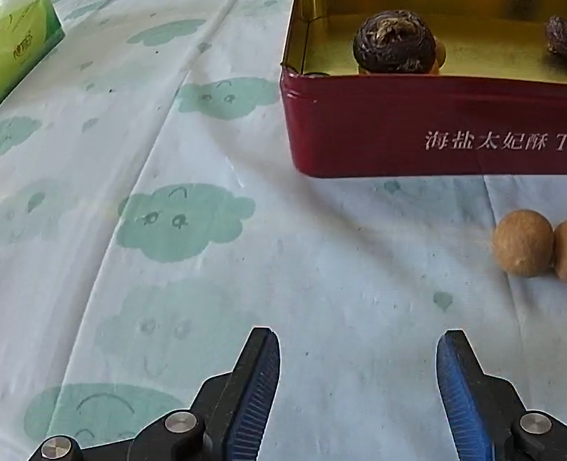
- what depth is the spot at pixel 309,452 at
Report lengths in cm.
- Roughly 12.2 cm
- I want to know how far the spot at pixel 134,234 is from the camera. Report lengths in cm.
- Roughly 19.0 cm
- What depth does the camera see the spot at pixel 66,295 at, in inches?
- Roughly 6.8 in
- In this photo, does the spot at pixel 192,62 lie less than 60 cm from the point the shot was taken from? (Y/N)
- Y
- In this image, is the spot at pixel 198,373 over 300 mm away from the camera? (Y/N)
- N
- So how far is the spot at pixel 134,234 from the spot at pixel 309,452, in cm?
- Roughly 12.1 cm
